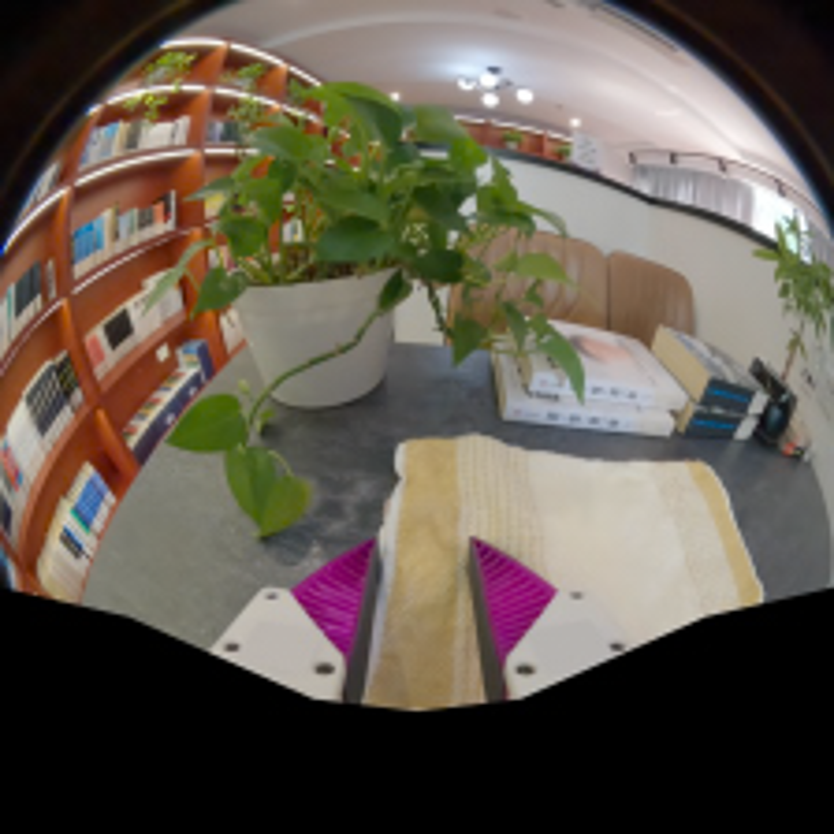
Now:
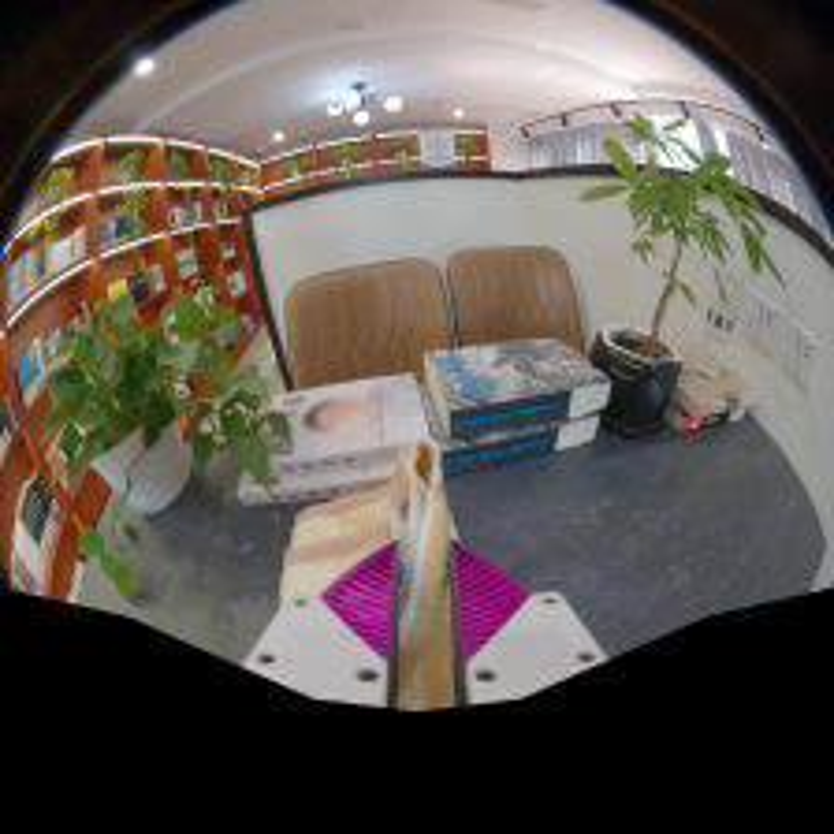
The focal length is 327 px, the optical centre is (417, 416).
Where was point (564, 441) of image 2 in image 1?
[739, 431]
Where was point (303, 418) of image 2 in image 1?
[572, 344]
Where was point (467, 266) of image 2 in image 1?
[622, 265]
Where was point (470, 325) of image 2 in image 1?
[616, 318]
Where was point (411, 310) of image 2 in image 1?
[576, 287]
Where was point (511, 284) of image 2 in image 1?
[651, 295]
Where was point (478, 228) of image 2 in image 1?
[610, 235]
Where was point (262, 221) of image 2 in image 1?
hidden
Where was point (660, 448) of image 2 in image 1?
[776, 459]
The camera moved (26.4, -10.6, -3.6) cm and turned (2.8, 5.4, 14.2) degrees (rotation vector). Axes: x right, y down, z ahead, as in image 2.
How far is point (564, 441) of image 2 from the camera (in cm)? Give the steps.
Match in image 1: (739, 431)
Lens distortion: too large to triangulate
Estimated depth: about 37.0 cm
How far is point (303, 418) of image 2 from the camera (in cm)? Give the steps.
Match in image 1: (572, 344)
Lens distortion: too large to triangulate
Estimated depth: about 39.8 cm
